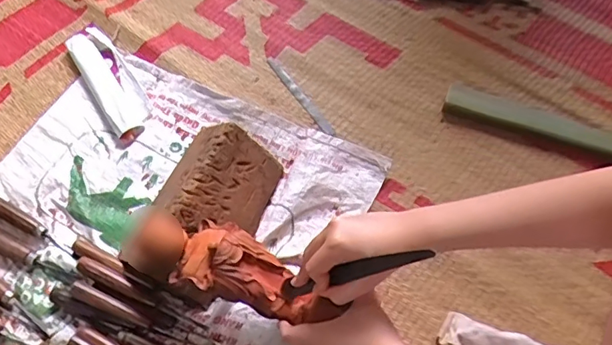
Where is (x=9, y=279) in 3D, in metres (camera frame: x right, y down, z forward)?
(-0.362, 0.130, 0.628)

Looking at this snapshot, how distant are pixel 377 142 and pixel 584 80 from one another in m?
0.362

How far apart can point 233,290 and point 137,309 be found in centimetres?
14.3

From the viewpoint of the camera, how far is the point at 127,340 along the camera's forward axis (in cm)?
59.2

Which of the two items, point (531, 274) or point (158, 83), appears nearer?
point (531, 274)

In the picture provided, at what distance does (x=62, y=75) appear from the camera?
75.7 centimetres

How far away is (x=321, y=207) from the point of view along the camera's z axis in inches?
26.44

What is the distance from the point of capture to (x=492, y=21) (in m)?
0.859

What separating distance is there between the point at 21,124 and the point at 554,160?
0.758 metres

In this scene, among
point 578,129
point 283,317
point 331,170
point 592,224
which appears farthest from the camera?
point 578,129

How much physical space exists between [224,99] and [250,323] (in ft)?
1.012

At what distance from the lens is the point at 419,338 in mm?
610

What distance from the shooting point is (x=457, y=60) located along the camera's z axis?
31.13 inches

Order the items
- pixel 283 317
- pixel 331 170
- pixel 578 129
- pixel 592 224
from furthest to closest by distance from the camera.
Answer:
pixel 578 129 → pixel 331 170 → pixel 283 317 → pixel 592 224

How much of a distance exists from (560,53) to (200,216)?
2.138ft

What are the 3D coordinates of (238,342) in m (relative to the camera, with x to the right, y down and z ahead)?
(-0.079, 0.199, 0.603)

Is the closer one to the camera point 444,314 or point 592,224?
point 592,224

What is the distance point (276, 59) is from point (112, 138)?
26.2cm

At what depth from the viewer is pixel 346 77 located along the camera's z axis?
772 mm

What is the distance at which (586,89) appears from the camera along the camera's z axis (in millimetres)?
801

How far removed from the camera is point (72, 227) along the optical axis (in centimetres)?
66.0

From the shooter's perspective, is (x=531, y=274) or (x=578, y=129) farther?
(x=578, y=129)

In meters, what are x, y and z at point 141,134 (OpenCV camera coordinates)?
(-0.226, -0.052, 0.706)
